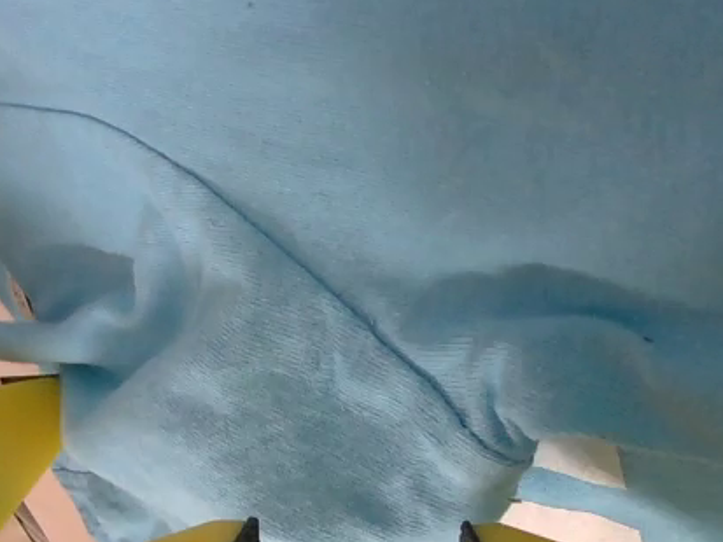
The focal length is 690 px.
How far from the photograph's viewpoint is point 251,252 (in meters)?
0.115

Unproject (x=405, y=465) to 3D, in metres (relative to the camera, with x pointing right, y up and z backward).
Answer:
(0.007, -0.031, -0.108)

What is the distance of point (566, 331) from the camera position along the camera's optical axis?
8.2 cm

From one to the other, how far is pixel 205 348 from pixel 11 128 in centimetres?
7.6

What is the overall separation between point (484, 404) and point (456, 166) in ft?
0.106

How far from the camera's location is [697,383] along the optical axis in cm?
7.7

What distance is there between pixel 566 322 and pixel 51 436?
137 mm

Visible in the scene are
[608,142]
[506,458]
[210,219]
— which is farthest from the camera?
[210,219]

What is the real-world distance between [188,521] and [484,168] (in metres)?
0.110

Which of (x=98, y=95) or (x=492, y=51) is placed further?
(x=98, y=95)

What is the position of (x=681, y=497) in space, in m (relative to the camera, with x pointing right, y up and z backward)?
(0.041, -0.029, -0.087)

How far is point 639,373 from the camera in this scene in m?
0.079

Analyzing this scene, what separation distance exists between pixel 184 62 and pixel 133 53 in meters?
0.013

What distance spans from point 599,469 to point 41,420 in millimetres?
134

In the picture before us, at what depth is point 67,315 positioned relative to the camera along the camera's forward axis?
179 millimetres

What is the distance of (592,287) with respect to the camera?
0.080m

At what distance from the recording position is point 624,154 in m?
0.071

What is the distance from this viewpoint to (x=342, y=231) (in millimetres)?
104

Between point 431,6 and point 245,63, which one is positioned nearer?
point 431,6

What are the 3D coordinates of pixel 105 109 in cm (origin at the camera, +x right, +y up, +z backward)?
(-4.7, 3.0, -12.8)

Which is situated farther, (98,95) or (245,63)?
(98,95)

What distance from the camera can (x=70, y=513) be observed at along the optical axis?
1.317ft

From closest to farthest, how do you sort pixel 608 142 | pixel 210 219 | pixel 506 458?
pixel 608 142 < pixel 506 458 < pixel 210 219
